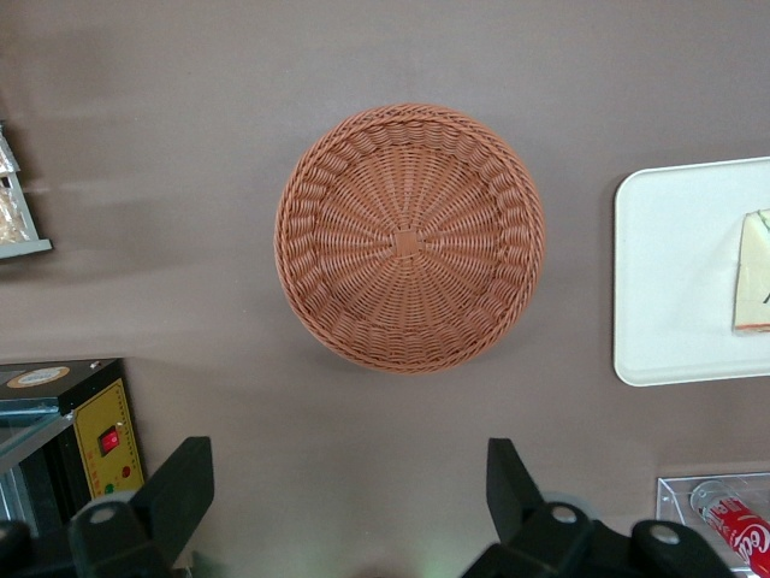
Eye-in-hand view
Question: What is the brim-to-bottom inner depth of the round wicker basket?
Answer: ~1.8 inches

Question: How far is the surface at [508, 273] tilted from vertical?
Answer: ~35°

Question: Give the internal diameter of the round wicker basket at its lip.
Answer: ~10.8 inches

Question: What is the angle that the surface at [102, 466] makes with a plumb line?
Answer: ~1°

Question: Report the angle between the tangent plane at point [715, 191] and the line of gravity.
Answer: ~90°

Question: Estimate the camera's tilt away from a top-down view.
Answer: ~12°

